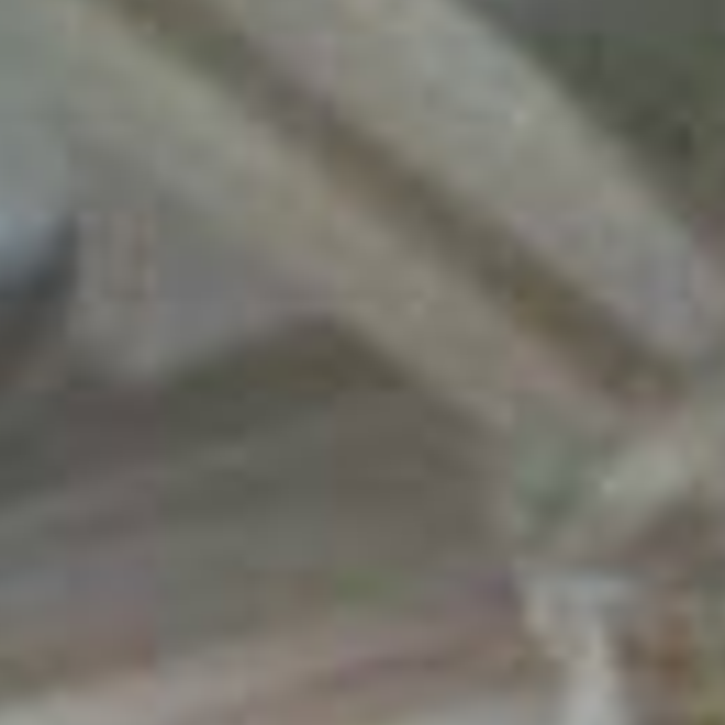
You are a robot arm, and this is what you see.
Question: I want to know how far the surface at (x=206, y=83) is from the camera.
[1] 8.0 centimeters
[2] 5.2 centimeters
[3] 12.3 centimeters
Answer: [2]

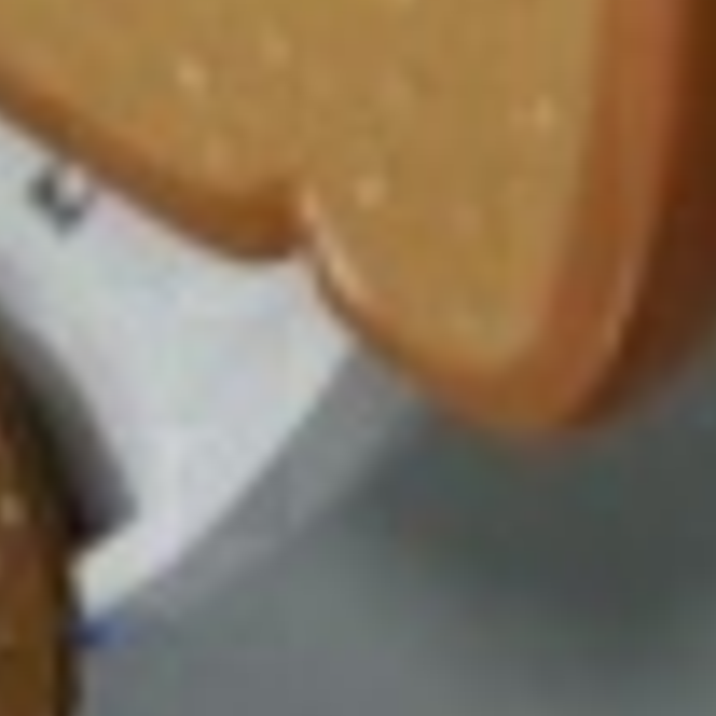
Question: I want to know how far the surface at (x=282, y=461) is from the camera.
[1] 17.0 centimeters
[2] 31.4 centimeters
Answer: [1]

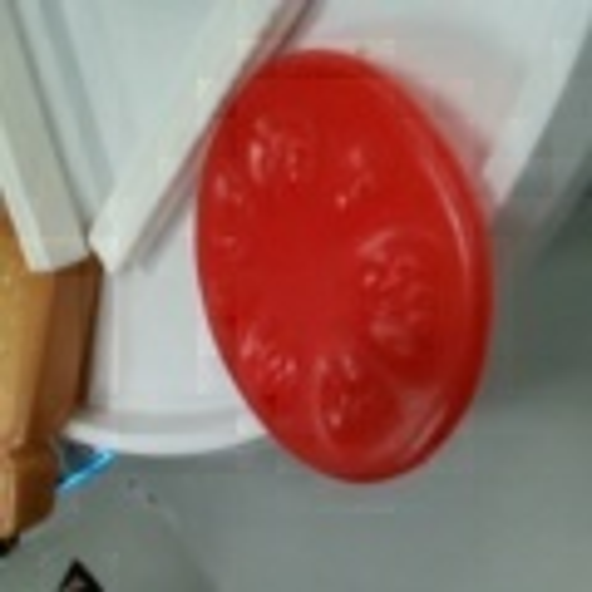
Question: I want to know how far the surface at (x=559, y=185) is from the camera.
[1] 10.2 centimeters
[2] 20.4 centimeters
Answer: [1]

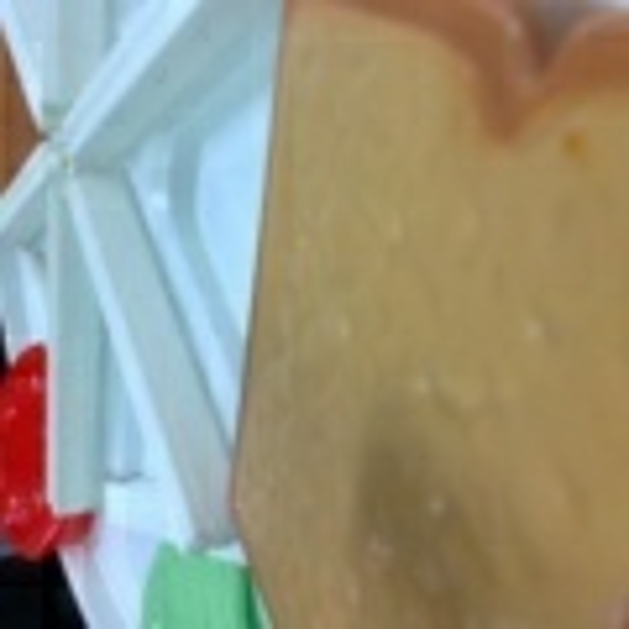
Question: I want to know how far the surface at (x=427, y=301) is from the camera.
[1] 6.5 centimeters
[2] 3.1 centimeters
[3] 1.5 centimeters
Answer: [1]

